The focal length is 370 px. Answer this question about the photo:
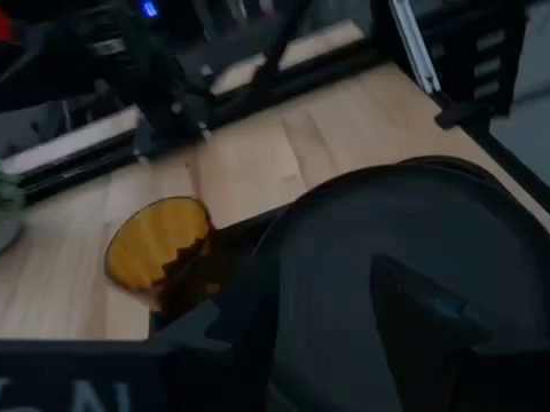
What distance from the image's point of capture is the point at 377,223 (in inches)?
13.74

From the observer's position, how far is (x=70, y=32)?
0.302 metres

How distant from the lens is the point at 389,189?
35.2 cm

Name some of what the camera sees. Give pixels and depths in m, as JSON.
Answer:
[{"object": "cup", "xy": [158, 247], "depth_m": 0.302}]

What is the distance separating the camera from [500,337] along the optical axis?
5.9cm

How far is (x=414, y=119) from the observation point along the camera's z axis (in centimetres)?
43.9

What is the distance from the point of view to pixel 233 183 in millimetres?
465

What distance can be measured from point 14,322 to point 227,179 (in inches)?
11.27

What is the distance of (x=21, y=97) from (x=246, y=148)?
0.850ft

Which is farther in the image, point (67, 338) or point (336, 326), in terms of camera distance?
point (67, 338)

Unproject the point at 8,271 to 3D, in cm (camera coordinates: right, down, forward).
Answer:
(-33.6, 8.3, 48.5)

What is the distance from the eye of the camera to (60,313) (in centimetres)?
41.5

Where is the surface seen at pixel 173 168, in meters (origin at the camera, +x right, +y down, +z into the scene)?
(-0.139, -0.051, 0.522)

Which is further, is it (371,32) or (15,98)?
(371,32)

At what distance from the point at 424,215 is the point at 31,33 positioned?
352mm

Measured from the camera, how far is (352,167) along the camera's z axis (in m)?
0.421

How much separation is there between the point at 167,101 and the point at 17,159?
31.2 centimetres

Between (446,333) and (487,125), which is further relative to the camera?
(487,125)
